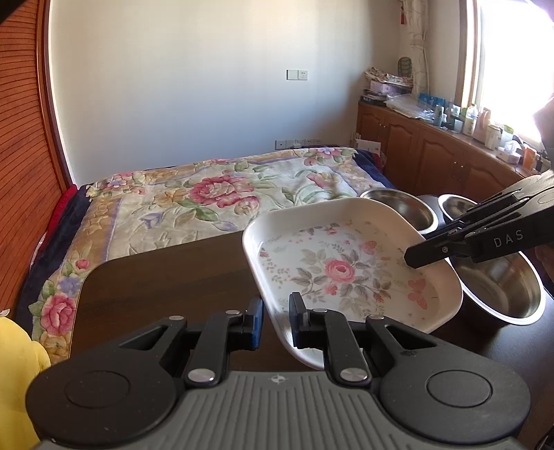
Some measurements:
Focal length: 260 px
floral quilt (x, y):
column 214, row 194
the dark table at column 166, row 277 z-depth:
30.2 cm
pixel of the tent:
not in the image
